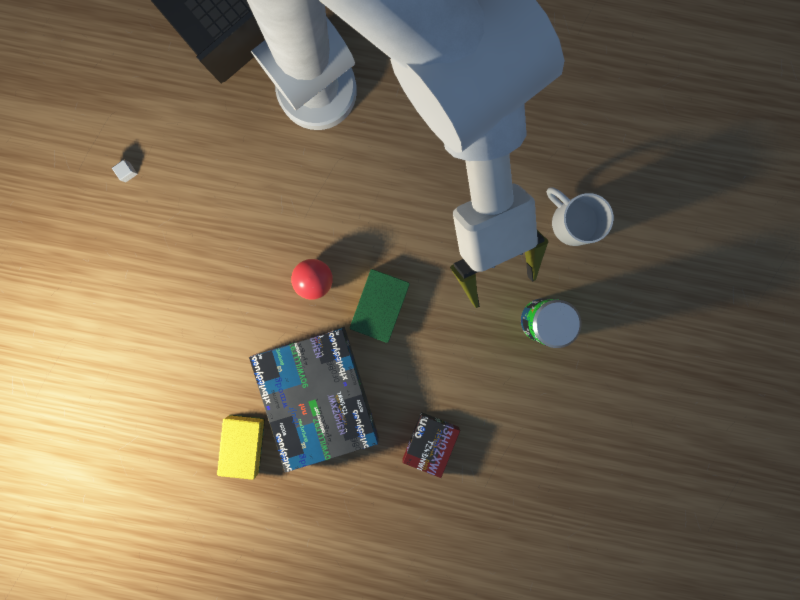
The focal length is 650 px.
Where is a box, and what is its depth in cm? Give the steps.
Pixel: (314, 399)
Opposite edges: (296, 341), (332, 457)
Size in pixels = sqrt((332 - 296)^2 + (457 - 341)^2) = 121 px
Physical size: about 19.7 cm
Distance = focal length * physical size / size in pixels = 650 * 19.7 / 121 = 105.8 cm
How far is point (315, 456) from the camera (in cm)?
105.5
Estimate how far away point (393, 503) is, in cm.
111.0
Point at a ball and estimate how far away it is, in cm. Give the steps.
Pixel: (312, 279)
Opposite edges: (292, 283), (331, 275)
Size in pixels = sqrt((331 - 292)^2 + (283 - 275)^2) = 40 px
Physical size: about 6.4 cm
Distance = focal length * physical size / size in pixels = 650 * 6.4 / 40 = 104.0 cm
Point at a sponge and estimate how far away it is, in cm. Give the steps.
Pixel: (241, 447)
Opposite edges: (237, 477), (244, 416)
Size in pixels = sqrt((244 - 237)^2 + (477 - 416)^2) = 61 px
Physical size: about 10.0 cm
Distance = focal length * physical size / size in pixels = 650 * 10.0 / 61 = 106.6 cm
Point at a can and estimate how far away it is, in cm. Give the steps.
Pixel: (551, 322)
Opposite edges: (551, 299), (551, 346)
Size in pixels = 346 - 299 = 47 px
Physical size: about 7.2 cm
Distance = focal length * physical size / size in pixels = 650 * 7.2 / 47 = 99.6 cm
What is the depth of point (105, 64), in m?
1.090
